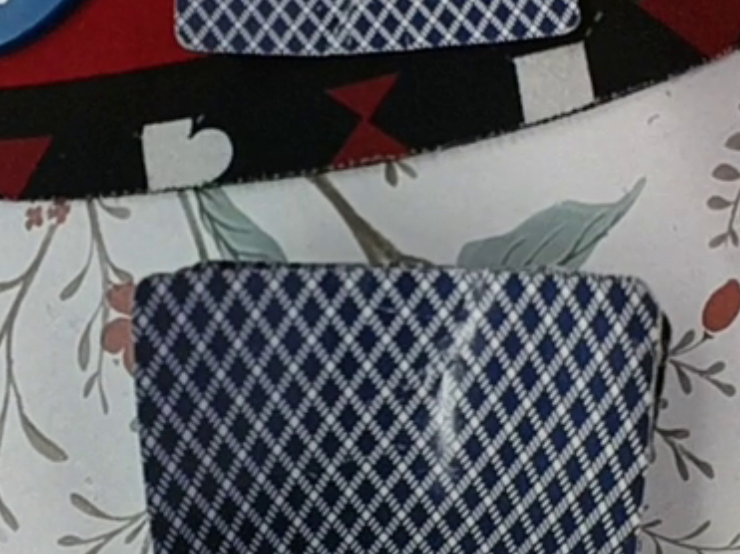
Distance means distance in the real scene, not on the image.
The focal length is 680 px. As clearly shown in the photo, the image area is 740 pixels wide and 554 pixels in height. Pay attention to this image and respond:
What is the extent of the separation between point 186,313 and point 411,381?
0.89 inches

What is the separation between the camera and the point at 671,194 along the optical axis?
3.98 inches

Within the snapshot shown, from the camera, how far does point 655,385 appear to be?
0.196 feet

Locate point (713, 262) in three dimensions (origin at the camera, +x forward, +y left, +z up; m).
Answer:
(0.101, -0.056, 0.002)

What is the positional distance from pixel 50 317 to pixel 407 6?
76mm

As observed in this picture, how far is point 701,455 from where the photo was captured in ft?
0.33

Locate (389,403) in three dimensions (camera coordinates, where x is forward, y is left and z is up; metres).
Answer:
(0.062, -0.002, -0.012)

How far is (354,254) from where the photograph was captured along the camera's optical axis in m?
0.10

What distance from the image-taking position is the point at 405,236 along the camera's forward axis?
0.337ft

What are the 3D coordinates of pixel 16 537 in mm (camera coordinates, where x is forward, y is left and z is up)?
(105, 63, -46)

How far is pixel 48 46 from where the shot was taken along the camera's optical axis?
0.333ft

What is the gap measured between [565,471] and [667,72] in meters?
0.07

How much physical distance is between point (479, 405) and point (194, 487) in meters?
0.03

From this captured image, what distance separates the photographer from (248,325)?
63mm

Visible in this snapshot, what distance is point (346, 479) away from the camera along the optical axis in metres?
0.06

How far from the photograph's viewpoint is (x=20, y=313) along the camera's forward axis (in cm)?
10.4

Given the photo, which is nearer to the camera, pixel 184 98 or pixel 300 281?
pixel 300 281

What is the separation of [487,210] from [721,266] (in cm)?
4.0

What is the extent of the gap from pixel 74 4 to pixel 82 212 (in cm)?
3.5

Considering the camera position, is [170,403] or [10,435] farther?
[10,435]

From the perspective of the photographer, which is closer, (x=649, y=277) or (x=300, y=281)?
(x=300, y=281)
